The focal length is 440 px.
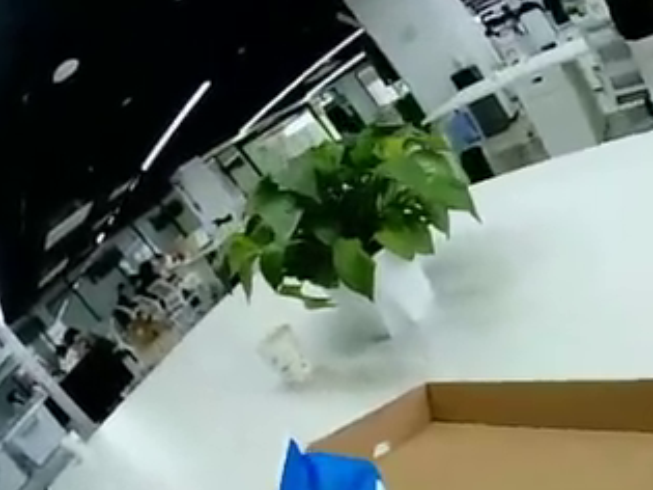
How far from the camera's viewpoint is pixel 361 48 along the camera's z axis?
5934 millimetres

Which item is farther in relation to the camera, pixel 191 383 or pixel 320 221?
pixel 191 383

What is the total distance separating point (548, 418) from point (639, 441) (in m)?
0.084

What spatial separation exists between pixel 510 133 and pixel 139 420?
14.002 ft

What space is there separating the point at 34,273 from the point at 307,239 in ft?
19.524

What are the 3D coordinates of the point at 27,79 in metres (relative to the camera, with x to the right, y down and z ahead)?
(-2.042, -1.334, 2.475)

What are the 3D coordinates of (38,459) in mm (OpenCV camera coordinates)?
(-1428, 987, 1625)

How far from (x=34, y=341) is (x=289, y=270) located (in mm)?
5786

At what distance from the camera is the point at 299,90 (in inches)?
231.40

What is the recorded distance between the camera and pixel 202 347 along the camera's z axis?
1.313m

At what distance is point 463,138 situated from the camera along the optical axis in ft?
13.069

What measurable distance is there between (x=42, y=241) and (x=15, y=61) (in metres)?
3.447

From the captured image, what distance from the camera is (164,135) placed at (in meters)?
5.283

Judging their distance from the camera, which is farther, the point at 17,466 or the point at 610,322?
the point at 17,466

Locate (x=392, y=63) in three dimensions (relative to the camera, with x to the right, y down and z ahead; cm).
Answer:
(88.1, -241.2, 538.1)

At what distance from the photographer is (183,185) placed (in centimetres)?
558.4

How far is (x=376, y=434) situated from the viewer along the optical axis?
34.4 centimetres

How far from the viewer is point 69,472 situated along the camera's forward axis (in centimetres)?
107.9

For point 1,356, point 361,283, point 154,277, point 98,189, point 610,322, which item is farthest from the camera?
point 154,277

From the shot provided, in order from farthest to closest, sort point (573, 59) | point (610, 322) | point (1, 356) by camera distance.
point (573, 59), point (1, 356), point (610, 322)

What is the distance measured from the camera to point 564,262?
0.532 m

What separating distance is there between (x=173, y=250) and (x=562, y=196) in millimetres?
5530

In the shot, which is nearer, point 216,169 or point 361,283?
point 361,283
